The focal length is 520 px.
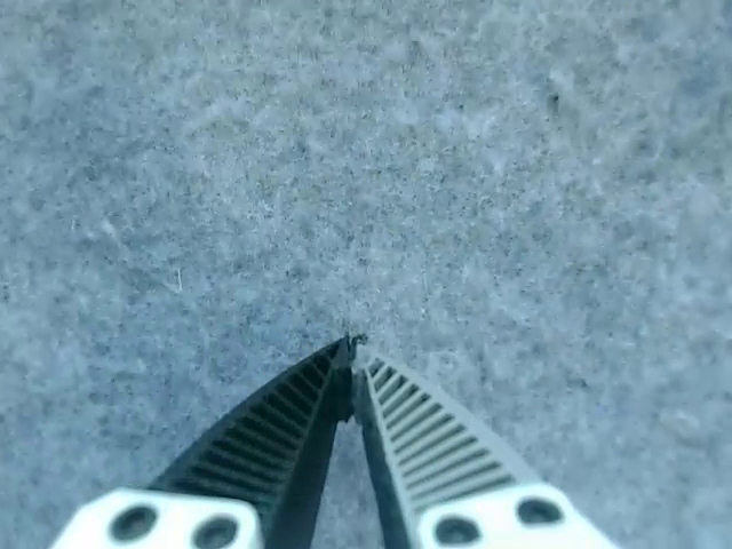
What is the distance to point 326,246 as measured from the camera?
0.14 m

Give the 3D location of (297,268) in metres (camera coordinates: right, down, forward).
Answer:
(-0.018, -0.002, 0.138)

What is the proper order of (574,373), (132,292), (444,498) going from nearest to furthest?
(444,498) → (574,373) → (132,292)

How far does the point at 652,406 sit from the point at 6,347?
173mm

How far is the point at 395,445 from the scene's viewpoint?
3.76 inches

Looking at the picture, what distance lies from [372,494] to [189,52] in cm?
13.2

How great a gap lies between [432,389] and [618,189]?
69 mm

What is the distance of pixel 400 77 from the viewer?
140mm

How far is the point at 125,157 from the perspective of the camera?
0.15 metres

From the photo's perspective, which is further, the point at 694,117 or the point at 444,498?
the point at 694,117

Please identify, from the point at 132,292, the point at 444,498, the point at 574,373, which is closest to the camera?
the point at 444,498

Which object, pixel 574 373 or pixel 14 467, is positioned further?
pixel 14 467

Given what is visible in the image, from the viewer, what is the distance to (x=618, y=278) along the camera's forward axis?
125 mm

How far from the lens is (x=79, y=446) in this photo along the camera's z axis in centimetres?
14.2

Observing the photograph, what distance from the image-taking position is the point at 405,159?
5.40 inches

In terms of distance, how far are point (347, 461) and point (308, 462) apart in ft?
0.10

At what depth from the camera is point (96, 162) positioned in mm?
151

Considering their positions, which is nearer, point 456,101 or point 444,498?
point 444,498

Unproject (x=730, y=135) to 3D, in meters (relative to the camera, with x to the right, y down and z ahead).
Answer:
(0.088, -0.034, 0.125)

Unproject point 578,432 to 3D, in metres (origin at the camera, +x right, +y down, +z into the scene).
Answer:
(0.050, 0.037, 0.123)

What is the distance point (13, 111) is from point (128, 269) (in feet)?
0.21

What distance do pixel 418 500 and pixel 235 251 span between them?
85 millimetres

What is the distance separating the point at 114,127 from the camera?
0.15m
